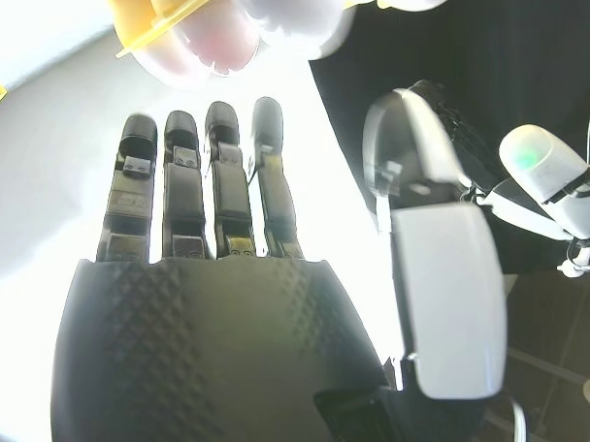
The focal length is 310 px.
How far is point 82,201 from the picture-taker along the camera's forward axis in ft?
1.095

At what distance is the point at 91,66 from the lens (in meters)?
0.318

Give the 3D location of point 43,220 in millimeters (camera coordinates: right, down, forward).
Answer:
(-267, -1, 315)

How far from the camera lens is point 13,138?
0.949 feet

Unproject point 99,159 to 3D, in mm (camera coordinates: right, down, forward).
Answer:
(-216, -68, 337)

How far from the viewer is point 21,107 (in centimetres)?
29.2

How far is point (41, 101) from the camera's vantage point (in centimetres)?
30.1

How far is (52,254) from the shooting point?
32.3cm

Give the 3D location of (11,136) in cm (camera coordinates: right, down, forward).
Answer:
(-27.8, -8.4, 28.8)

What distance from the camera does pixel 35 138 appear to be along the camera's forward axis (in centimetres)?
30.2

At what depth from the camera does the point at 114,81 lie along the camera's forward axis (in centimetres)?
33.1

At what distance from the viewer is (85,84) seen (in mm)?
319

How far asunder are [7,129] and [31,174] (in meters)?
0.047
